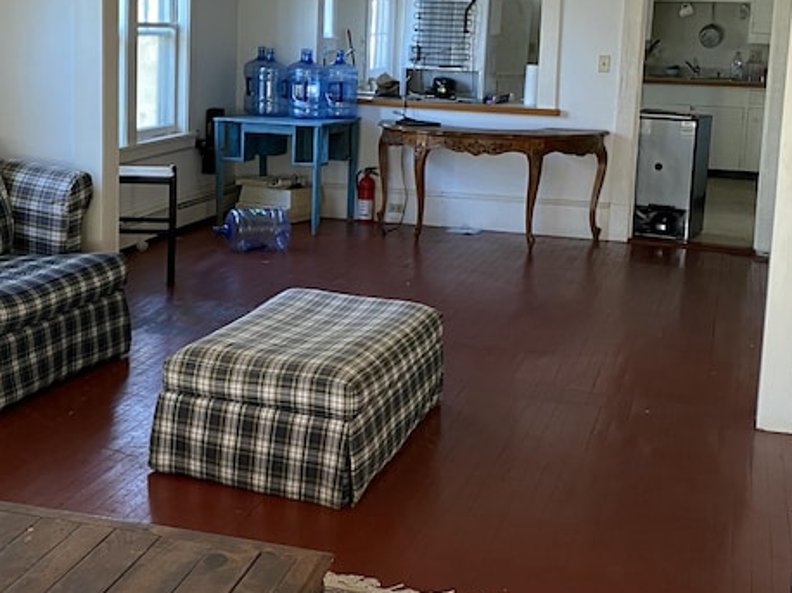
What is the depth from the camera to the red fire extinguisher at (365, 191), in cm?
878.9
